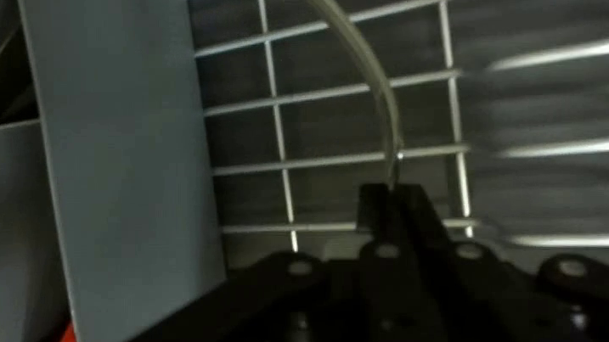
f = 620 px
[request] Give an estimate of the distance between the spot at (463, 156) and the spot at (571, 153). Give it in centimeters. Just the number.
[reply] 4.3
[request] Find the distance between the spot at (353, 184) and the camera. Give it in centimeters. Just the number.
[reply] 30.4
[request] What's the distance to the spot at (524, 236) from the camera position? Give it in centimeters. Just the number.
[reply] 27.5
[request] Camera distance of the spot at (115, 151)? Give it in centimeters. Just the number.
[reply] 25.4
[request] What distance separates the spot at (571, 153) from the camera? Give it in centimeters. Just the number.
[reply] 26.1
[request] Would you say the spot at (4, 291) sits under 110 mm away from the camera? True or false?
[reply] False.
